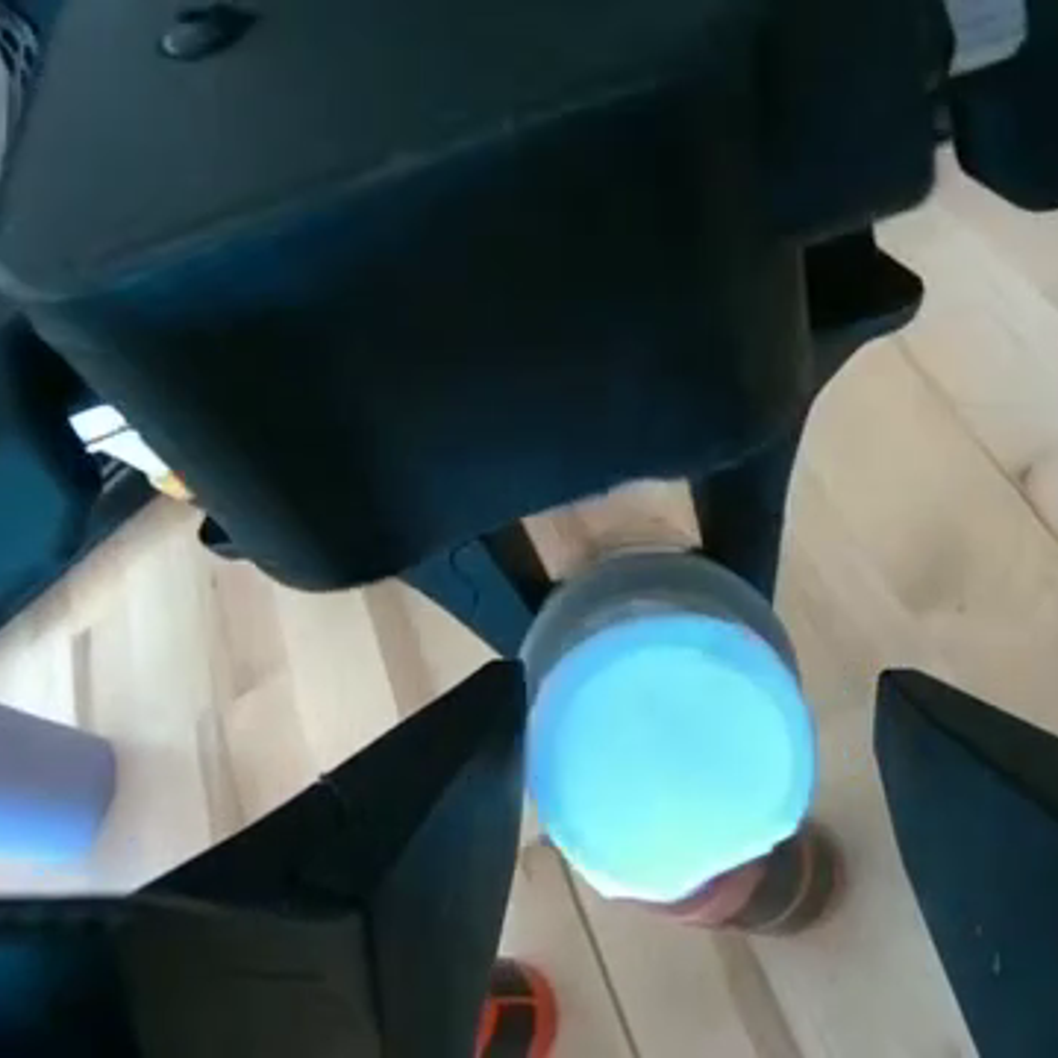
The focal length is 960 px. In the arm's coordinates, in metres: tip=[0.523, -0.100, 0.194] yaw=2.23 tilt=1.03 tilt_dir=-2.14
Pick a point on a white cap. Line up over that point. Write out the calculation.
White cap: at (671, 718)
Spot straight below the gripper: (704, 703)
Gap right in the image ≈ 0.007 m, after correcting for the viewing angle (in raw pixels, the point is left of the landing spot)
Gap up in the image ≈ -0.012 m
Image right, in the arm's axes = (cos(yaw), sin(yaw)) = (cos(2.23), sin(2.23)) = (-0.612, 0.790)
Image up, in the arm's axes = (-sin(yaw), cos(yaw)) = (-0.790, -0.612)
Move = gap right * image right + gap up * image up = 0.007 * (-0.612, 0.790) + (-0.012) * (-0.790, -0.612) = (0.005, 0.013) m
Target = tip + move = (0.523, -0.100) + (0.005, 0.013) = (0.528, -0.087) m
Distance to move = sqrt(0.005^2 + 0.013^2) = 0.014 m
Lined up before the move (within 0.02 m)? 0.014 < 0.02, so yes
